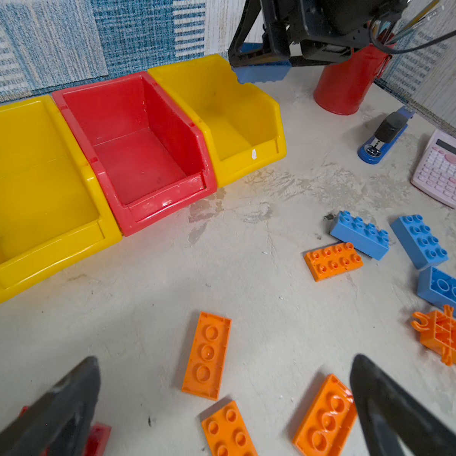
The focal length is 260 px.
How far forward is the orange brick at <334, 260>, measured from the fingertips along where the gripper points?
The forward distance from the fingertips along the gripper's pointing direction to the orange brick at <334, 260> is 184 mm.
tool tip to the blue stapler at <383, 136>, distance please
Measured at the fingertips, my distance to the blue stapler at <383, 136> is 416 mm.
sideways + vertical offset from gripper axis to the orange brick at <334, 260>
Aligning the claw with the orange brick at <334, 260> in the gripper's own frame takes 132 mm right and 87 mm down.
